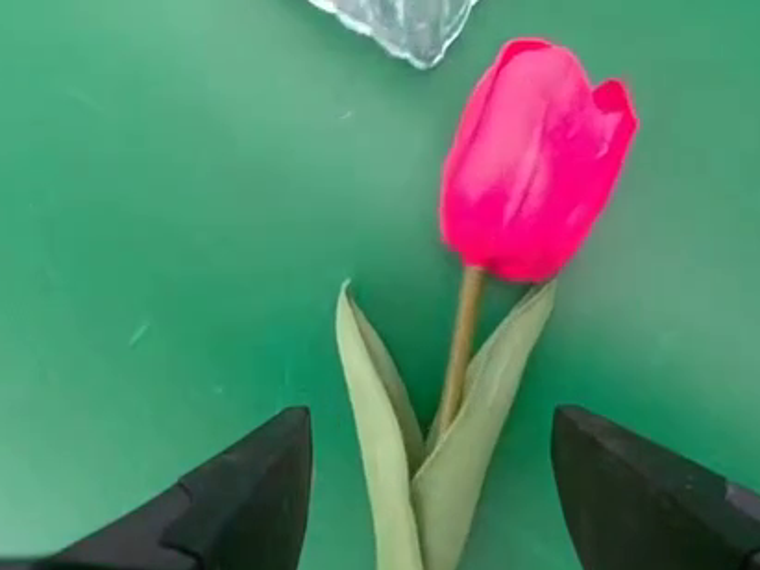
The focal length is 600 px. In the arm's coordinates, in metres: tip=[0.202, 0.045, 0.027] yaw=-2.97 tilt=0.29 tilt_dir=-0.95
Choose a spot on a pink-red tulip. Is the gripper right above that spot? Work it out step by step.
Pink-red tulip: at (535, 158)
Going straight down, the gripper lands at: (443, 402)
Gap right in the image: about 0.017 m
Gap up in the image: about 0.050 m
Image right, in the arm's axes = (cos(yaw), sin(yaw)) = (cos(-2.97), sin(-2.97)) = (-0.985, -0.171)
Image up, in the arm's axes = (-sin(yaw), cos(yaw)) = (0.171, -0.985)
Move = gap right * image right + gap up * image up = 0.017 * (-0.985, -0.171) + 0.050 * (0.171, -0.985) = (-0.008, -0.052) m
Target = tip + move = (0.202, 0.045) + (-0.008, -0.052) = (0.194, -0.007) m
Distance to move = sqrt((-0.008)^2 + (-0.052)^2) = 0.053 m
Lined up (within 0.02 m)? 0.053 >= 0.02, so no
